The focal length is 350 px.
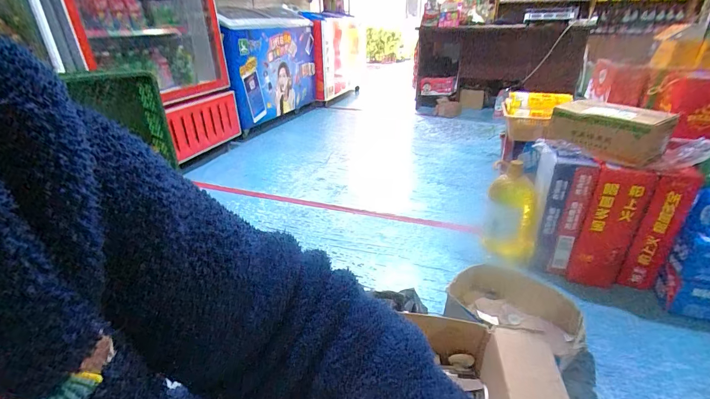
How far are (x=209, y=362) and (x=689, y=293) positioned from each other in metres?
1.352

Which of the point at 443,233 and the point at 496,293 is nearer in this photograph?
the point at 496,293

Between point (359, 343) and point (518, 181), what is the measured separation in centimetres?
120.1

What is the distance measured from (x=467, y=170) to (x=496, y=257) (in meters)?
0.898

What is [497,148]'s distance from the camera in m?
2.251

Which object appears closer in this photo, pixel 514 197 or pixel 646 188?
pixel 646 188

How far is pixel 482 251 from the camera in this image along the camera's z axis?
130.1 cm

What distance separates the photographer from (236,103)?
2616mm

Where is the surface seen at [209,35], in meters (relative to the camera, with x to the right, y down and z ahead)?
(-1.007, -1.135, 2.405)

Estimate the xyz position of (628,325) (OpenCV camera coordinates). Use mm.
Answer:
(804, 370, 1025)

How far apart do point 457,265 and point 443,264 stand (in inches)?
1.93

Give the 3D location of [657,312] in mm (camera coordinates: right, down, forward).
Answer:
(917, 344, 1058)

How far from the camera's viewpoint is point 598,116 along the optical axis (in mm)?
1063

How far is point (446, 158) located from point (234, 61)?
5.468 ft

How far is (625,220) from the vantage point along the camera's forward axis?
106.7cm

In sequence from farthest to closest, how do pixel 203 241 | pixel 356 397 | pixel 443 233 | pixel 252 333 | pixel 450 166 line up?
pixel 450 166
pixel 443 233
pixel 356 397
pixel 252 333
pixel 203 241

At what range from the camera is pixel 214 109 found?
2.599 meters

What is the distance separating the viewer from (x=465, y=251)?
1314 millimetres

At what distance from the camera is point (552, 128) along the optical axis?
1159 mm

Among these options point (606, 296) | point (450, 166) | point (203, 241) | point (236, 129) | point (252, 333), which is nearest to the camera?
point (203, 241)

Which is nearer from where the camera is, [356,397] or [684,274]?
[356,397]

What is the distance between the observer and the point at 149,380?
16.3 cm

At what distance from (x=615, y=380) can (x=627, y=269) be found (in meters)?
0.422
